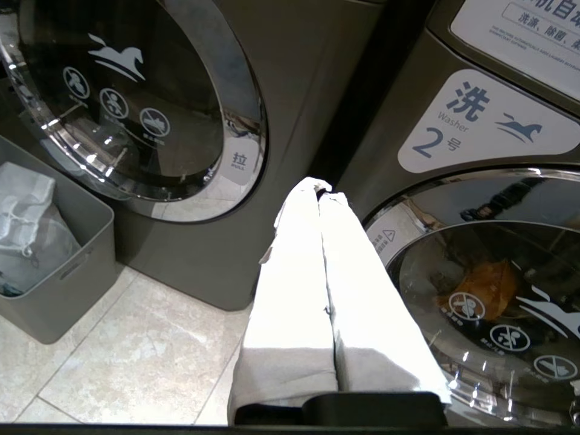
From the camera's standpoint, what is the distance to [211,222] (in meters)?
0.819

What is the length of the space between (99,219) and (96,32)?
43.6 cm

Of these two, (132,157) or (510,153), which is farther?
(132,157)

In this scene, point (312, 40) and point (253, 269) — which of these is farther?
point (253, 269)

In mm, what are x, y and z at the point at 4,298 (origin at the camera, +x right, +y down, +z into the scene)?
(-518, 146, 701)

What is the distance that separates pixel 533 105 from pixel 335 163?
0.297m

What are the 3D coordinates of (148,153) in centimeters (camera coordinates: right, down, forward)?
(-26.4, -12.0, 73.2)

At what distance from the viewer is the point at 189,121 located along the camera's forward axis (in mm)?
641

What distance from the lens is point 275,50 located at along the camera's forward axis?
0.502m

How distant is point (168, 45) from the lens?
55.3 centimetres

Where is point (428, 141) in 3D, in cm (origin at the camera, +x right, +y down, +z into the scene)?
(17.5, -9.6, 50.6)

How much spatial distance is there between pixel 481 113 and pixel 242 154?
0.353 meters

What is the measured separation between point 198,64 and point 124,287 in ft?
2.419

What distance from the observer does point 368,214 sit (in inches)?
25.06

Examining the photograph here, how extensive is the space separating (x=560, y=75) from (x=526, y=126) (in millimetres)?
62

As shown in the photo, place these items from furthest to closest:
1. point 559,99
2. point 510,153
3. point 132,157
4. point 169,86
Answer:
point 132,157, point 169,86, point 510,153, point 559,99

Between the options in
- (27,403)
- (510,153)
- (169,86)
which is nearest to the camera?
(510,153)

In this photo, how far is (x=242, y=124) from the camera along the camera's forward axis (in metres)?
0.605

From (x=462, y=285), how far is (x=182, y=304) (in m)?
0.728

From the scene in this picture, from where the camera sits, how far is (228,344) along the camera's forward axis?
41.65 inches

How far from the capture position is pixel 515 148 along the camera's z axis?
46.8 cm

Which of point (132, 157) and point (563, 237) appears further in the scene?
point (132, 157)

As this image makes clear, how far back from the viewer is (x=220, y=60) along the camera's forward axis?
537 millimetres
